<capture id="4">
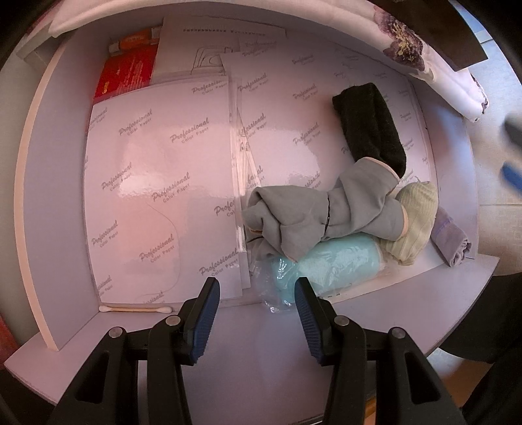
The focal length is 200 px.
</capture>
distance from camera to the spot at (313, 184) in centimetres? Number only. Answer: 24.1
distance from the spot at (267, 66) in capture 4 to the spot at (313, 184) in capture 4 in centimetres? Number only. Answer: 17.9
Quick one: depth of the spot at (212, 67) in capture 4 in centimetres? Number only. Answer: 19.8
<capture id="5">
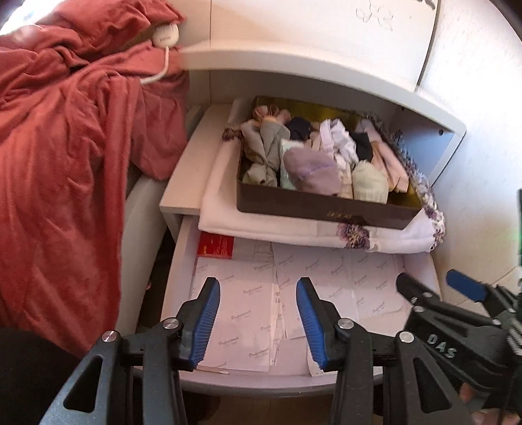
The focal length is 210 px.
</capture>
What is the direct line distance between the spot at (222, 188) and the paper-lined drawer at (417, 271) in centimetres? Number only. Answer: 41.6
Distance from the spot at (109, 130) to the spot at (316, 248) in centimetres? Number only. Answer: 36.0
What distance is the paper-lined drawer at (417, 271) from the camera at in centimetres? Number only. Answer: 35.0
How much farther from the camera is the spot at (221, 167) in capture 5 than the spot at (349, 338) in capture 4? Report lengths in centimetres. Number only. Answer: 25.0
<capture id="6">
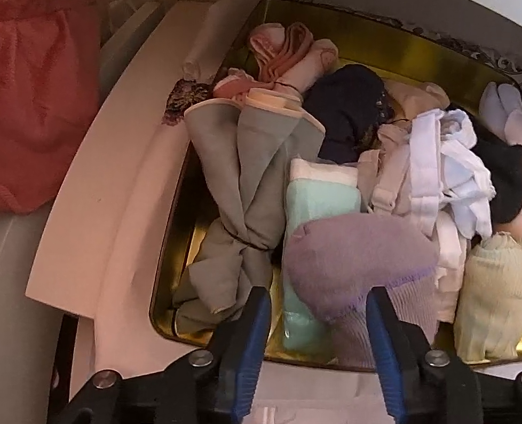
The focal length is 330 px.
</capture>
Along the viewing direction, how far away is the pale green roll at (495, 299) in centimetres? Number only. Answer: 13.9
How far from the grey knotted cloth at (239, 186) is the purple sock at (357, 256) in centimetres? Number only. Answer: 6.9
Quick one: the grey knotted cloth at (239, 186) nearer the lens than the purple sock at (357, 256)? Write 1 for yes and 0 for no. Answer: 0
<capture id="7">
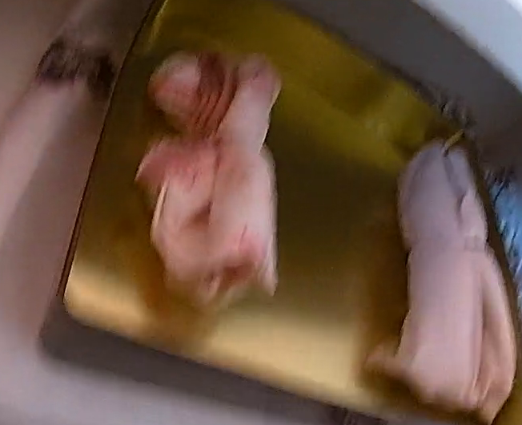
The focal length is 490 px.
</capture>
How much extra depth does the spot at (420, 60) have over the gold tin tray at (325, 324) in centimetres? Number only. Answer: 19.4
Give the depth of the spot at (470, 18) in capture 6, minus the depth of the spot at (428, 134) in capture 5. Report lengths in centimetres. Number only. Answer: -8.7
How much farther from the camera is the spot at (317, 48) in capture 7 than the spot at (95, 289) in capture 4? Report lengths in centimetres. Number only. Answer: 19.4
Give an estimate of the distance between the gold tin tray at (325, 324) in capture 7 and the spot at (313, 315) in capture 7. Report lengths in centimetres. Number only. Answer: 0.9
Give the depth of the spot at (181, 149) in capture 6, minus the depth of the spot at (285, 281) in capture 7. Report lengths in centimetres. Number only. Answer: -8.0
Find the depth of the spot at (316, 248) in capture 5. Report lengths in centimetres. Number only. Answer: 36.7
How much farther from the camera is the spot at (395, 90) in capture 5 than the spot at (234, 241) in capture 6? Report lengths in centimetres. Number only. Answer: 7.9
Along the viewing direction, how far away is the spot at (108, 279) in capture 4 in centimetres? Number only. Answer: 19.4
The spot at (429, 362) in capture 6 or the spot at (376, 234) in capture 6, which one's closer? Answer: spot at (429, 362) in capture 6
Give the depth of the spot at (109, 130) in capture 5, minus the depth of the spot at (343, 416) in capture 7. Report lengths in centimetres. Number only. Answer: -6.6
